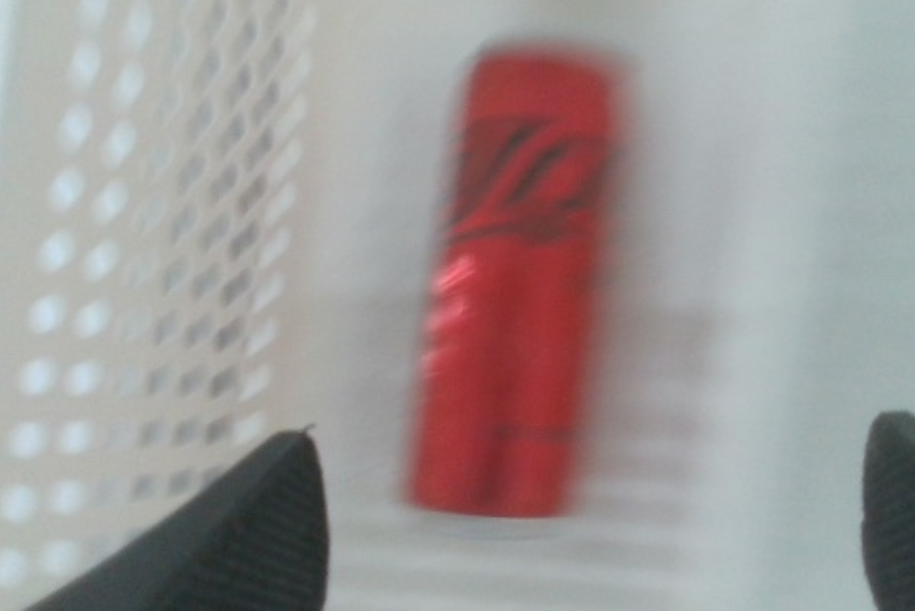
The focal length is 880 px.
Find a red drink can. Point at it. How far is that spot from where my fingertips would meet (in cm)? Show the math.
Where the fingertips would meet: pixel (596, 490), depth ≈ 11.9 cm
Red drink can: pixel (512, 280), depth ≈ 25.4 cm
Forward = object depth - fingertip depth = 25.4 - 11.9 = 13.5 cm
Right of the fingertips ≈ -2.0 cm
Down from the fingertips ≈ -2.5 cm
Distance = √(forward² + right² + down²) = √(13.5² + (-2.0)² + (-2.5)²) = 13.9 cm
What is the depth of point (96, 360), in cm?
22.7
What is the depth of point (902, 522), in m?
0.107
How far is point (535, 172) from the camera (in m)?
0.257
